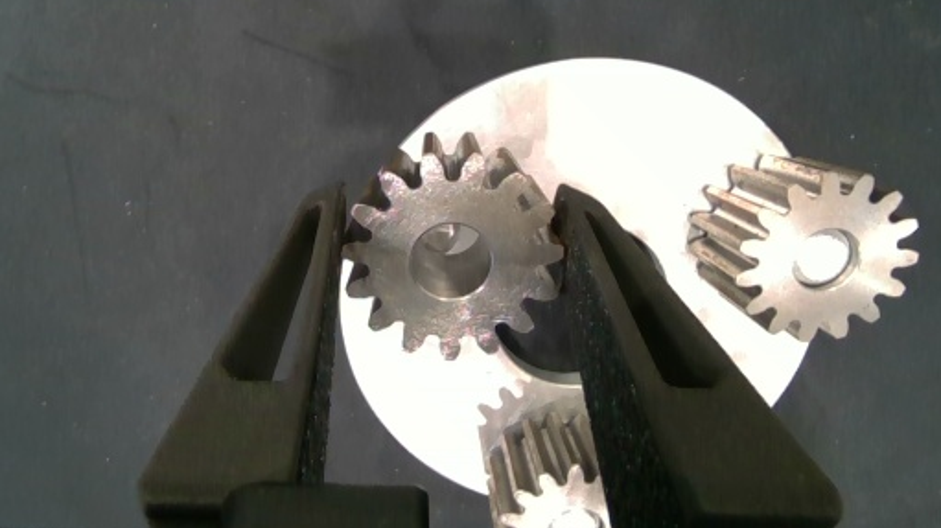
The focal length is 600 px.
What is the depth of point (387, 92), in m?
0.163
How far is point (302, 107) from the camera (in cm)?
16.4
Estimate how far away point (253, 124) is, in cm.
16.5
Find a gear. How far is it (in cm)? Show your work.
Position in the image: (796, 251)
Endpoints: (779, 330), (824, 164)
Size in the image = sqrt((824 - 779)^2 + (330 - 164)^2) = 172 px
Actual size: about 4.0 cm
Depth = focal length * actual size / size in the image = 600 * 4.0 / 172 = 14.0 cm
